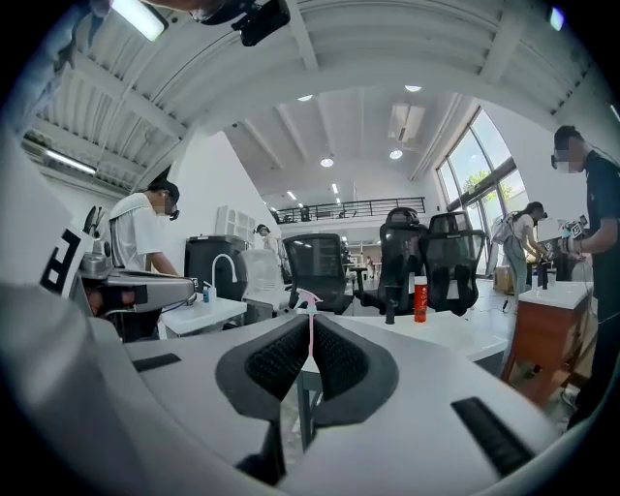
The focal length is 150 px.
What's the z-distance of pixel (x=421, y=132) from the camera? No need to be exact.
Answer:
The camera is 3.3 m from pixel (x=421, y=132).
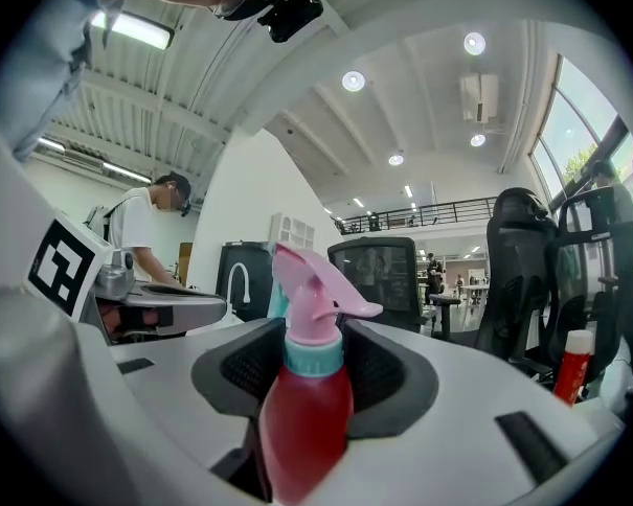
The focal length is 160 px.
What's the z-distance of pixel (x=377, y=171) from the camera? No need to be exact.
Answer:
The camera is 5.6 m from pixel (x=377, y=171).
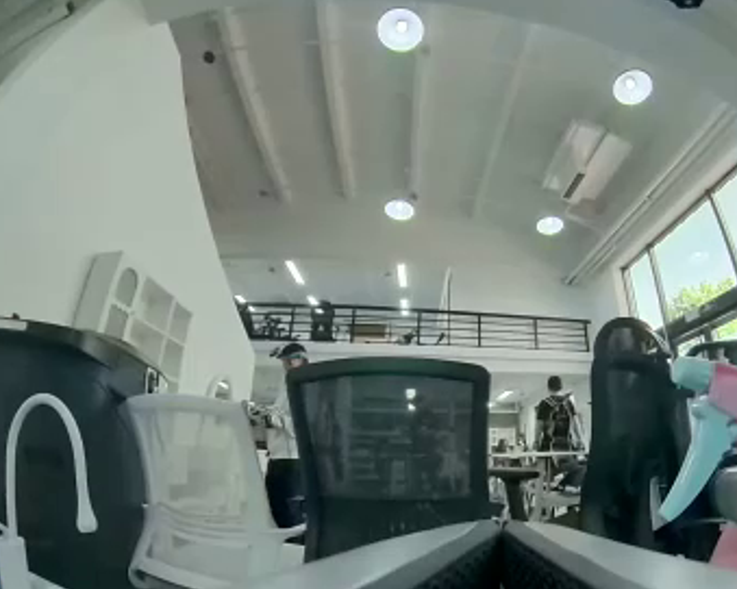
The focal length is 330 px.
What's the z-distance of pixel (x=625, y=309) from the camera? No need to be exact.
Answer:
The camera is 4.5 m from pixel (x=625, y=309).
